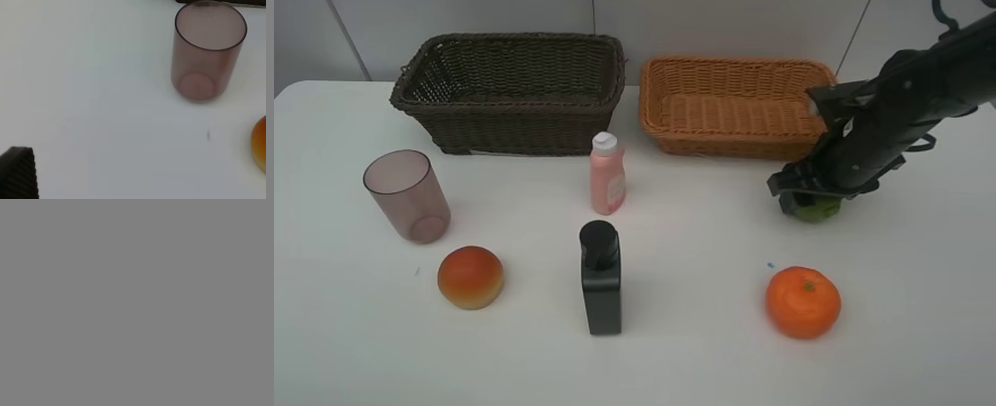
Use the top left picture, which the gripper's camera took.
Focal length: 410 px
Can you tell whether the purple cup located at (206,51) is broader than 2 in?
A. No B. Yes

B. Yes

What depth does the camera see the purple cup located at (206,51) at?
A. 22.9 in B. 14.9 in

B. 14.9 in

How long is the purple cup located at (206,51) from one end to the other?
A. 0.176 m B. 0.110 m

B. 0.110 m

